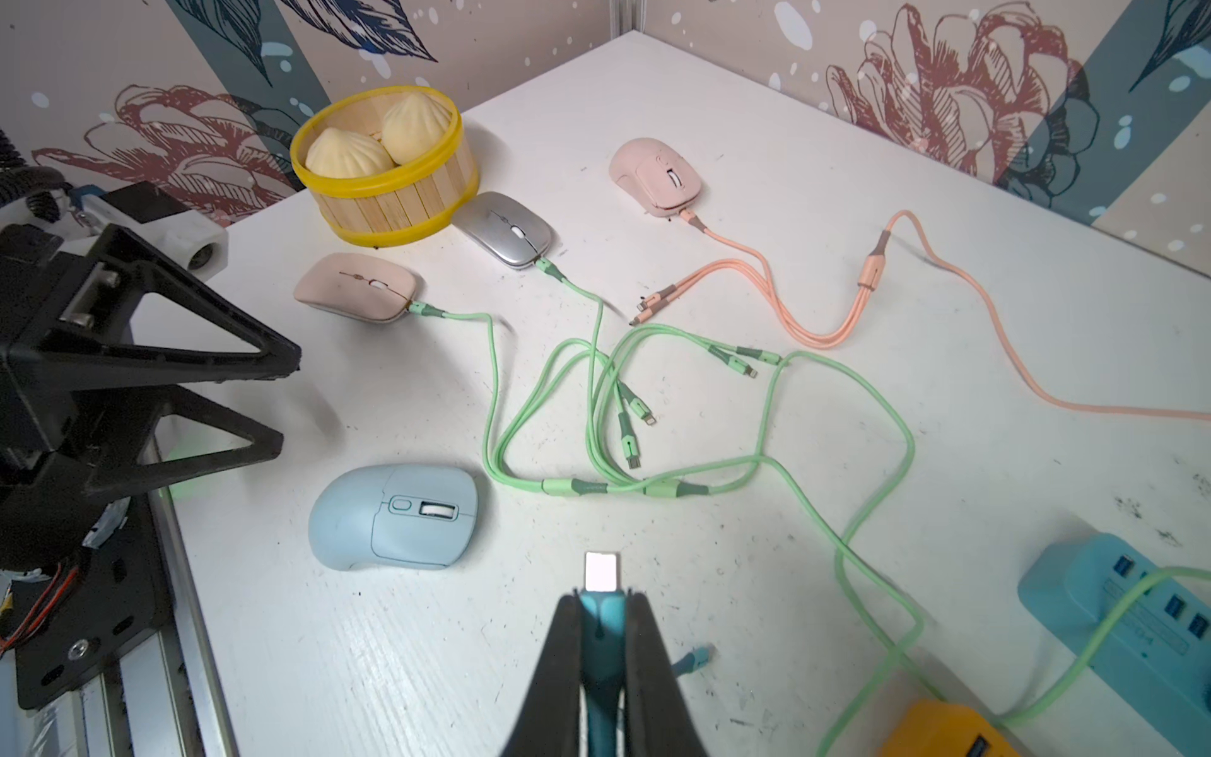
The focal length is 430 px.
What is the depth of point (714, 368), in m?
0.33
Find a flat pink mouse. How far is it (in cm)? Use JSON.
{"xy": [357, 289], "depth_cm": 36.1}
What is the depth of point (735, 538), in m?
0.26
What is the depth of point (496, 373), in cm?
32.4
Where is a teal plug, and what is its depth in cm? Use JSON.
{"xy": [601, 568], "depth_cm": 9.1}
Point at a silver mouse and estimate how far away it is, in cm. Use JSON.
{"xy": [505, 229], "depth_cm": 39.2}
